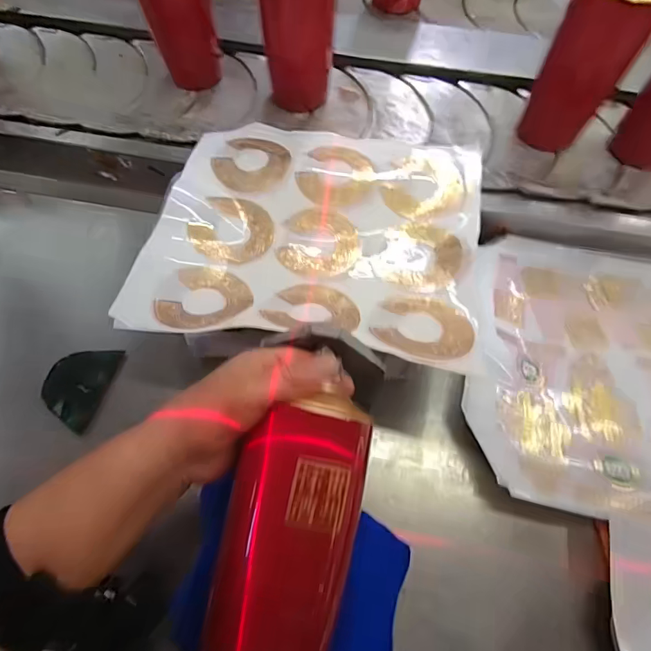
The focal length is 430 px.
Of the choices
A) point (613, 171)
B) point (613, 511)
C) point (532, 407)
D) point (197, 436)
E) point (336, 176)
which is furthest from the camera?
point (613, 171)

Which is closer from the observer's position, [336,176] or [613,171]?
[336,176]

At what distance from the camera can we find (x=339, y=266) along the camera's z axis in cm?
42.1

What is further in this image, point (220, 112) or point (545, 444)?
point (220, 112)

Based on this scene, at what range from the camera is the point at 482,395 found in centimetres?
39.8

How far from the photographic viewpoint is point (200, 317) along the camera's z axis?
14.36 inches

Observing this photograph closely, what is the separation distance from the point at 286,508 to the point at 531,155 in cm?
49.9

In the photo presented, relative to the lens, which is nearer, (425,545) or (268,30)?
(425,545)

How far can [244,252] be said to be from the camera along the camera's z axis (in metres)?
0.422

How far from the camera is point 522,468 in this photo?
368 millimetres

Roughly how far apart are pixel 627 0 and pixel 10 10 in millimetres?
758

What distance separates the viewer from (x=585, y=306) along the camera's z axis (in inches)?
18.59

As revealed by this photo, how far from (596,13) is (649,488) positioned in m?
0.432

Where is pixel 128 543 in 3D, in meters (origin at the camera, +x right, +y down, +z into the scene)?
(-0.118, 0.130, 0.249)

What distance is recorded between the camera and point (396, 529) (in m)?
0.364

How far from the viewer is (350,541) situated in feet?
0.890

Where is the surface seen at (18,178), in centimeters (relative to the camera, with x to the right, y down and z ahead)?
(-39.1, -18.7, 53.4)

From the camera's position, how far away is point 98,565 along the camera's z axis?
0.235 metres

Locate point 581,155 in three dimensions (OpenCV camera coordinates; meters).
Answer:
(0.311, -0.206, 0.547)

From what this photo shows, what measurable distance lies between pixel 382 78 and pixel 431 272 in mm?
321

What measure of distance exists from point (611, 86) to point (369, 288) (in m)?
0.349

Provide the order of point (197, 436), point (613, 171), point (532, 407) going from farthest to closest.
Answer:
1. point (613, 171)
2. point (532, 407)
3. point (197, 436)

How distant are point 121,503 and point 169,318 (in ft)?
0.525
